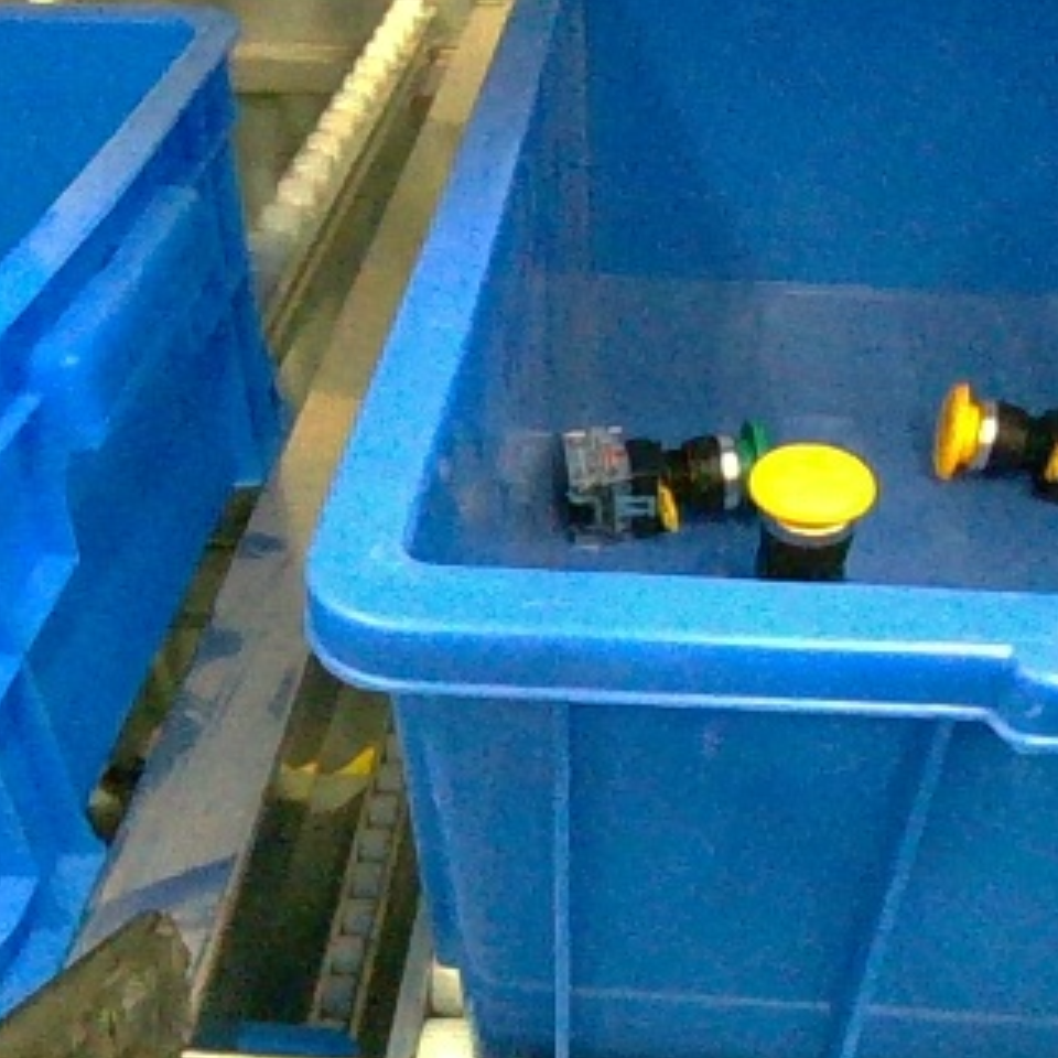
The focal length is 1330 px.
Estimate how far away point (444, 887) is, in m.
0.285
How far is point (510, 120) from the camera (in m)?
0.390
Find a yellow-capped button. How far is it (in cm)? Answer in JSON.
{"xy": [805, 484], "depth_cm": 42.3}
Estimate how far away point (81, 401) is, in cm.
33.1
